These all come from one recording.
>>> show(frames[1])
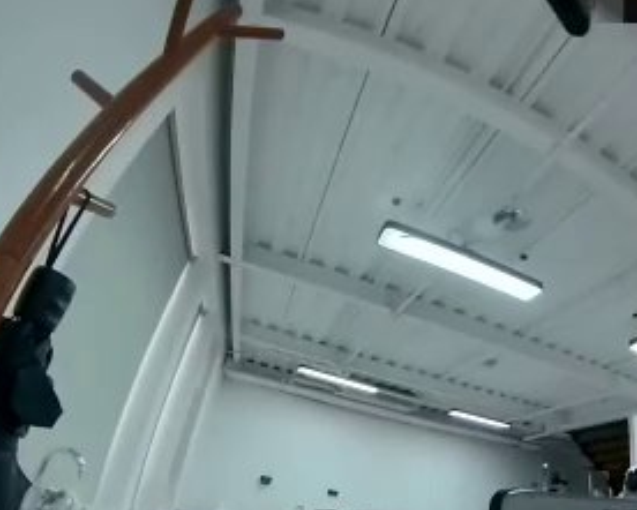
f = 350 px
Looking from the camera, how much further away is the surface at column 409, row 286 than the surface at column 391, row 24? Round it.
5 feet
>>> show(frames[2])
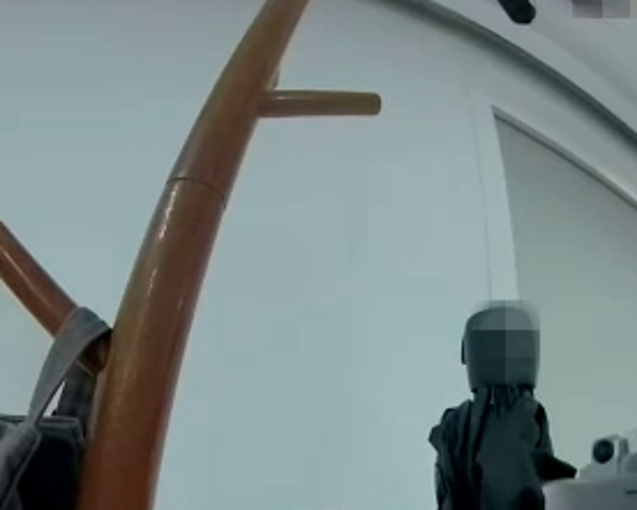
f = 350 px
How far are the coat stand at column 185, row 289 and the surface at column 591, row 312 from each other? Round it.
5 feet
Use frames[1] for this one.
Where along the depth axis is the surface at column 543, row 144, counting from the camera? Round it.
5 feet
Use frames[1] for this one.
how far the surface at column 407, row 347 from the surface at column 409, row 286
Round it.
3 feet
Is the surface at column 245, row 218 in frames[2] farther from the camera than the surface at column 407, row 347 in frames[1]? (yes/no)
No
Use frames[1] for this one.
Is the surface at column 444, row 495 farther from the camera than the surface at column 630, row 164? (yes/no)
Yes
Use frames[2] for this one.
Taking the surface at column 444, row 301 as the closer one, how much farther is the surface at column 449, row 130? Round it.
1 foot
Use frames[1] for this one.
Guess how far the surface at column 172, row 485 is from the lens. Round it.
9 feet
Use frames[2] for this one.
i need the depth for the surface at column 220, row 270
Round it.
2 feet
